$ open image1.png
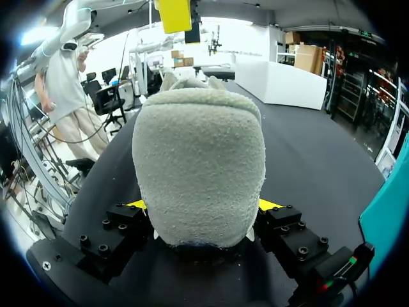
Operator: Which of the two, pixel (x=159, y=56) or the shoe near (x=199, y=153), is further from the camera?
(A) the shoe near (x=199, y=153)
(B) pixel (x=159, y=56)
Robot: B
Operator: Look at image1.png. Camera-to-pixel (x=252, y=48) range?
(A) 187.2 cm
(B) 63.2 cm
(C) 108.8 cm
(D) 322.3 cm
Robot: D
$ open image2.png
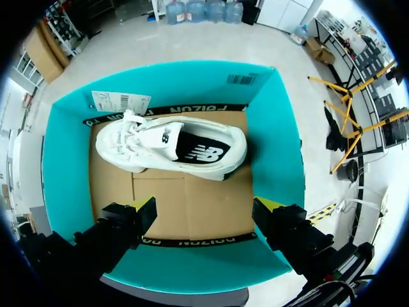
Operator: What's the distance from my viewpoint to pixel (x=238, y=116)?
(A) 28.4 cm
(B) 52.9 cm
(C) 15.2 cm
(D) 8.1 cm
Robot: A
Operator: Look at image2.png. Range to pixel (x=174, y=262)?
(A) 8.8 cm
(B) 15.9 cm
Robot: B
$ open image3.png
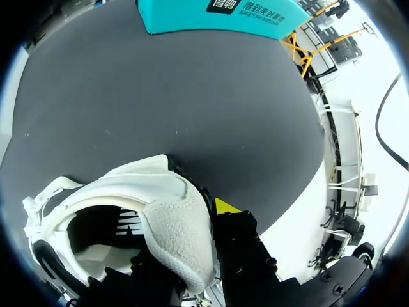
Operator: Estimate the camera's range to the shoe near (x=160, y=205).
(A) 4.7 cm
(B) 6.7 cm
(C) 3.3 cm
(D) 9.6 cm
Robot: B
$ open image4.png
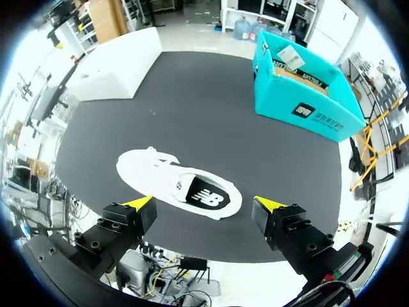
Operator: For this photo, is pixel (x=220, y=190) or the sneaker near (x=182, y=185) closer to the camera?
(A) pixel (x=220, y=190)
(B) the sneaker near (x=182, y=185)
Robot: B
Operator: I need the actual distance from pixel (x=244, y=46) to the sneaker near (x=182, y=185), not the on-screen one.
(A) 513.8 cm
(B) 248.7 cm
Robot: B
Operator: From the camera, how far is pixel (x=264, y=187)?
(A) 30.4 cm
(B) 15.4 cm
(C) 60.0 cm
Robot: A
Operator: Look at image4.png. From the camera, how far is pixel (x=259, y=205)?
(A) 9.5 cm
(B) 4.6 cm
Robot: A
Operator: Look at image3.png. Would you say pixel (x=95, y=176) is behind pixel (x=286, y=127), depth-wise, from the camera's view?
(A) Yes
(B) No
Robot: B
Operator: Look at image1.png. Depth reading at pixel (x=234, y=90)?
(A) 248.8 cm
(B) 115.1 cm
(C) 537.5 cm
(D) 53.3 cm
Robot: D
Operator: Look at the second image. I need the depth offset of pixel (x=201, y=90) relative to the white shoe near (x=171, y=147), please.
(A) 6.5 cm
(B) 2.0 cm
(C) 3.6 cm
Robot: C
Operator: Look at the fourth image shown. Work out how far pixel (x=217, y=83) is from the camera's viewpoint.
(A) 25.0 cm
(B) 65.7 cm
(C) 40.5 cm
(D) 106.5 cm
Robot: C
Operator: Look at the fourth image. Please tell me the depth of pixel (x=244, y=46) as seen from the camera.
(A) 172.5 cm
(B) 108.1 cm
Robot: A
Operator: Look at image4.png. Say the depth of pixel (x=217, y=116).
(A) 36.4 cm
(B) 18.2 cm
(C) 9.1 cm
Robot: A
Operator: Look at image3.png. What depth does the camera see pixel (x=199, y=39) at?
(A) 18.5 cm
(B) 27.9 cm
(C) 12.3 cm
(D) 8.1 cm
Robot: A
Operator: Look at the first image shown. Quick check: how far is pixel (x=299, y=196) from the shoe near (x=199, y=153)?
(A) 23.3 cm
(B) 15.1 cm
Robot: B
